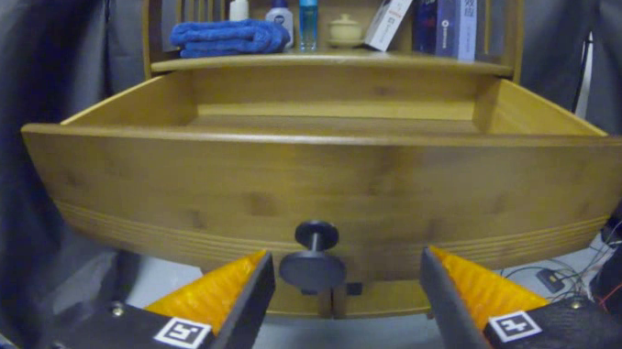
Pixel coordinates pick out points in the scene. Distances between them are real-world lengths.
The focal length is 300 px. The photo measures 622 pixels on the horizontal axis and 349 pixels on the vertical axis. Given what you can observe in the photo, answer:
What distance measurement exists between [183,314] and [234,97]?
17.99 inches

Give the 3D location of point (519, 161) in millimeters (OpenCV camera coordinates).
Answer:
(121, -5, 145)

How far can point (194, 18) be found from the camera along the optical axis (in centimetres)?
47.4

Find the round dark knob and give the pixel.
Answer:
(315, 256)

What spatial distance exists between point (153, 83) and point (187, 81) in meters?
0.105

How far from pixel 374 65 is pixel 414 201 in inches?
10.66

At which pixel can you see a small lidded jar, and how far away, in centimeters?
(345, 29), 54.2 centimeters

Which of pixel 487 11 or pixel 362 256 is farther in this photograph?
pixel 487 11

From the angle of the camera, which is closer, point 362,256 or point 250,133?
point 250,133

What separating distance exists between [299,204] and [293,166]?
29mm

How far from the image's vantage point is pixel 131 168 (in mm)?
179

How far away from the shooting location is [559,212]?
167mm

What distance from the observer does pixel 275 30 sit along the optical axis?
404 mm

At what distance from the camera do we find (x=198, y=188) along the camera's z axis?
0.585 ft

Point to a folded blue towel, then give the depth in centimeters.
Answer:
[229,37], 39.4 centimeters

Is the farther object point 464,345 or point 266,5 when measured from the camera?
point 266,5

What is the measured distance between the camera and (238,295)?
0.355 ft

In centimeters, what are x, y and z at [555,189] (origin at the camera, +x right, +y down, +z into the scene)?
(16.4, 1.7, 15.5)

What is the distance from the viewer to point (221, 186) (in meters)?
0.175

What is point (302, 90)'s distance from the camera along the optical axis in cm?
47.2
